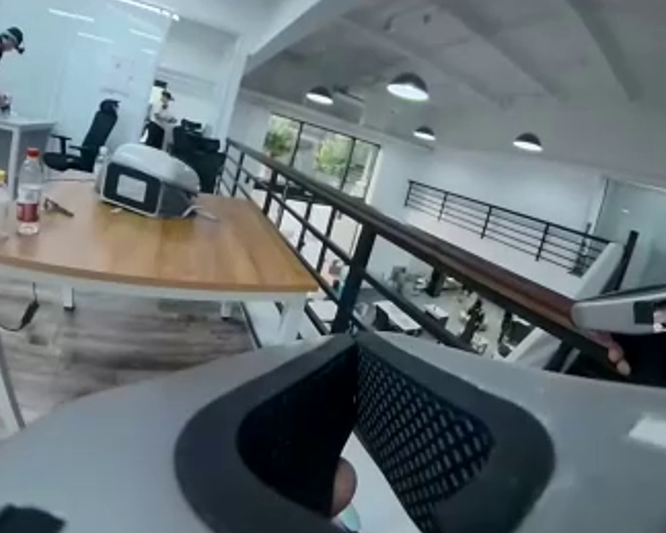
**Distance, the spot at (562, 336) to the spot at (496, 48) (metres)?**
4.86 m

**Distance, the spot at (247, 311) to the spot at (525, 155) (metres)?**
6.50 m

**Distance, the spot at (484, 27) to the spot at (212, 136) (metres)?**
4.16 m

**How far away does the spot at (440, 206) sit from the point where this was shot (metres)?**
7.44 m

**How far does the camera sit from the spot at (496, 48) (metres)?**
3.51 m

